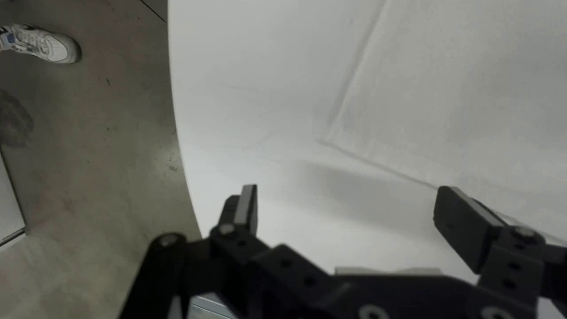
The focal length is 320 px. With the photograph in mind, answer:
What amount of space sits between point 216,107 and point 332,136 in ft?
0.267

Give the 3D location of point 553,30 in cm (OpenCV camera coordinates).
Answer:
(11.8, -5.7, 14.2)

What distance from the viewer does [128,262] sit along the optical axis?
5.278ft

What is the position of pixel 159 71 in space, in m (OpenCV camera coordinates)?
(-0.430, -0.305, 1.118)

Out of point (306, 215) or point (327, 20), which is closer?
point (327, 20)

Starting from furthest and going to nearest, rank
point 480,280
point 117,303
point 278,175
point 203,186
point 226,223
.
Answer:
point 117,303 → point 203,186 → point 278,175 → point 226,223 → point 480,280

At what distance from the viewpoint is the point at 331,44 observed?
17.9 centimetres

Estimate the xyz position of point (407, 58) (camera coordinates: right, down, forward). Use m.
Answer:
(0.064, -0.053, 0.168)

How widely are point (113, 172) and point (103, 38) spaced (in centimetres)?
55.1

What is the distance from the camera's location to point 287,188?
22.7cm

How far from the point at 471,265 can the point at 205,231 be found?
20.1 centimetres

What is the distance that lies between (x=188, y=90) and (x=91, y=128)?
1317 mm

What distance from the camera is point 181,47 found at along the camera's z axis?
21.4cm

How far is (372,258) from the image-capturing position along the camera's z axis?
224 millimetres

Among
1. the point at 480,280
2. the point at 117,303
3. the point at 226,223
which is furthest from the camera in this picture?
the point at 117,303

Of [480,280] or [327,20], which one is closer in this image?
[480,280]

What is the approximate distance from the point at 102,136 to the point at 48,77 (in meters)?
0.308

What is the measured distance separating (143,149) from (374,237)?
4.051ft

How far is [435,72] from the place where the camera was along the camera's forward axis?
166 millimetres

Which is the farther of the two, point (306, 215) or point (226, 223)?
point (306, 215)

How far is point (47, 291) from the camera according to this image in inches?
79.90

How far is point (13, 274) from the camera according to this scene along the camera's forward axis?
2073 mm

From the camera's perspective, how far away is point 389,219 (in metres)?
0.208
